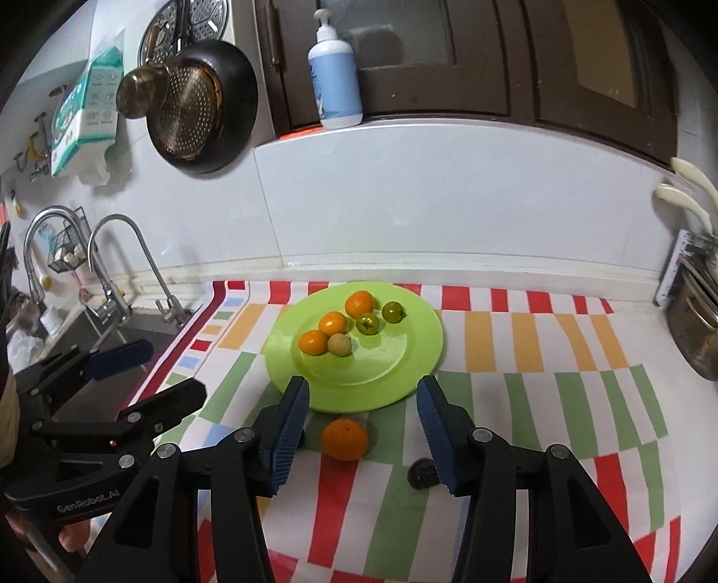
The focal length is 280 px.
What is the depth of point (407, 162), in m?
0.314
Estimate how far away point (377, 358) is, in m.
0.321
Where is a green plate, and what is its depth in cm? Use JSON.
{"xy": [404, 368], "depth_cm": 29.5}
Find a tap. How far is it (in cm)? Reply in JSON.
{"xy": [152, 264], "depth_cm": 38.2}
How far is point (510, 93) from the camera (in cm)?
26.3
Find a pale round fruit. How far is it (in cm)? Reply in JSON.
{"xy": [340, 345], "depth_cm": 31.9}
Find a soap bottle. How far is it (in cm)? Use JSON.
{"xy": [337, 76], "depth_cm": 25.7}
